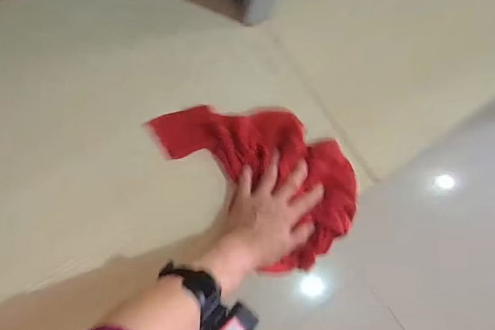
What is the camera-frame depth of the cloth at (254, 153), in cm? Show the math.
Opposite edges: (178, 110), (310, 269)
True size across the line of sight ≈ 28.5 cm
Size in pixels = √((310 − 178)² + (269 − 110)²) = 207 px
Focal length ≈ 370 px
Depth = focal length × true size / size in pixels = 370 × 28.5 / 207 = 50.9 cm
